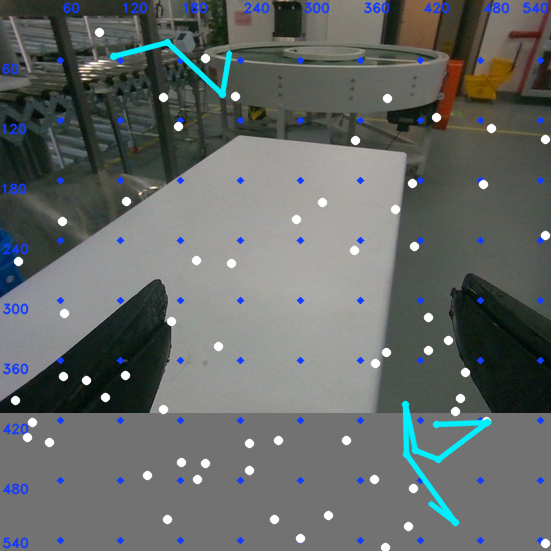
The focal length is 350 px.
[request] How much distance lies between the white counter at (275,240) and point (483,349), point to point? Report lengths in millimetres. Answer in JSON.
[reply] {"estimate_mm": 499}
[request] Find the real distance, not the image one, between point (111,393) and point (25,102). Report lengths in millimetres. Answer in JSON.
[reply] {"estimate_mm": 1689}
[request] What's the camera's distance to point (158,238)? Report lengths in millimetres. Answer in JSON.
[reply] {"estimate_mm": 589}
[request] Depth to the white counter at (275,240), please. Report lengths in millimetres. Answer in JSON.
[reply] {"estimate_mm": 583}
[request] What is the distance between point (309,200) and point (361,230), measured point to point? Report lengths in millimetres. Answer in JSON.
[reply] {"estimate_mm": 138}
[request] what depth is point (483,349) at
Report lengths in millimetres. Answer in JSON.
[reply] {"estimate_mm": 88}
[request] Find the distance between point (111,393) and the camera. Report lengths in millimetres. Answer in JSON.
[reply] {"estimate_mm": 77}
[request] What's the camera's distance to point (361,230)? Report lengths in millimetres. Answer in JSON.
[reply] {"estimate_mm": 607}
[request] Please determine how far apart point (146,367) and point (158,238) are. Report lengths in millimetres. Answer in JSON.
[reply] {"estimate_mm": 529}
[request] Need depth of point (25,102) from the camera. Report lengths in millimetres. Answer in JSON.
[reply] {"estimate_mm": 1366}
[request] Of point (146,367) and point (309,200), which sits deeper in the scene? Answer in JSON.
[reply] {"estimate": "point (309,200)"}
